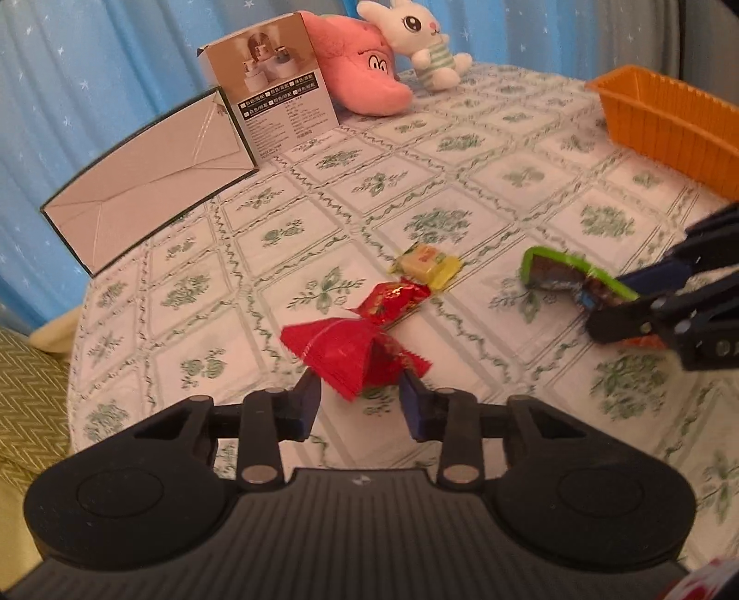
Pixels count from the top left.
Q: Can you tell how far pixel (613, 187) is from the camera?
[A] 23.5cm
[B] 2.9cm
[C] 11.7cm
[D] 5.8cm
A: A
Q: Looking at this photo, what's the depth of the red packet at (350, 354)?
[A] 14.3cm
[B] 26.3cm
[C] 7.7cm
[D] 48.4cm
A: A
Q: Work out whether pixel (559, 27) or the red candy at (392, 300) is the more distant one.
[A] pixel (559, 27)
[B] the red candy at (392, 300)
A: A
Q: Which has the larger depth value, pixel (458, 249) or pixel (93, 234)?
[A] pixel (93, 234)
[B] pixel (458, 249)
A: A
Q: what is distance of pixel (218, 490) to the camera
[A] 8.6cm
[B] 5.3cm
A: B
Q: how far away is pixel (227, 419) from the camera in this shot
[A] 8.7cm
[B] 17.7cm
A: A
